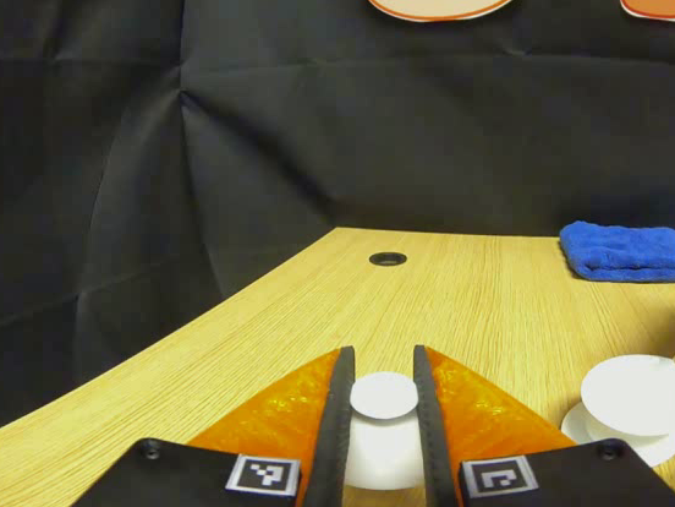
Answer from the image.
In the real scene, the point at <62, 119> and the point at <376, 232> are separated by 22.4in, point to point.
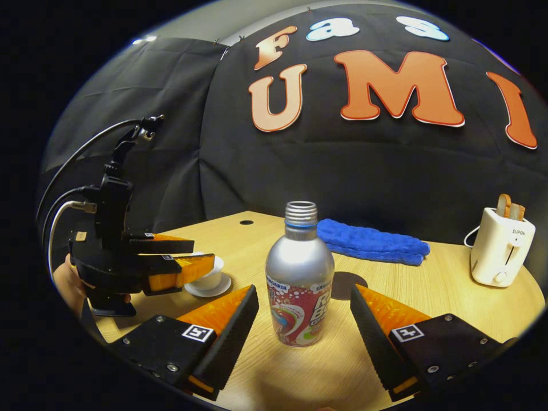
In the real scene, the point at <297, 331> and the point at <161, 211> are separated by 38.3in, point to point.
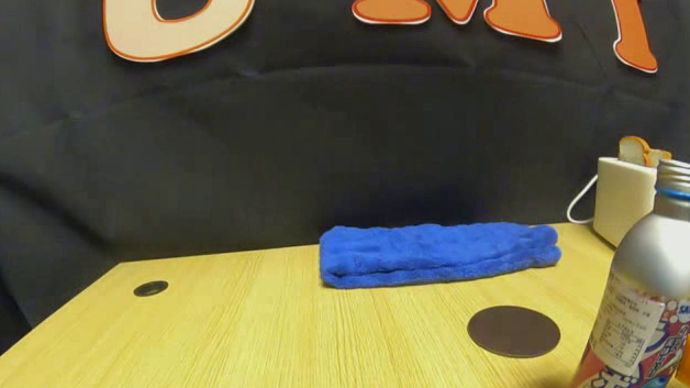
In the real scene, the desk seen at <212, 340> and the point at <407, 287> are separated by 9.9in, point to point.
